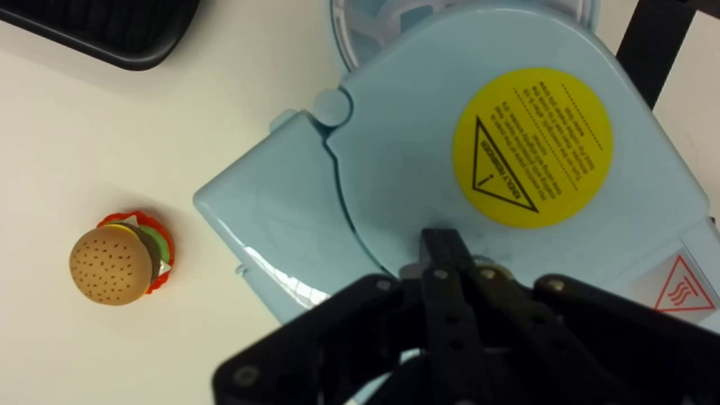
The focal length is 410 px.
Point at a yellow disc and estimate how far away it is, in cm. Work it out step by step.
Pixel: (532, 147)
Edges: (532, 68), (532, 228)
Apparent span = 228 - 68 = 160 px
Physical span ≈ 6.5 cm
Distance from the camera = focal length × physical span / apparent span = 410 × 6.5 / 160 = 16.7 cm
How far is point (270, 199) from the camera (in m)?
0.170
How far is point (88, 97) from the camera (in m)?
0.369
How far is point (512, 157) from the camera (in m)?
0.169
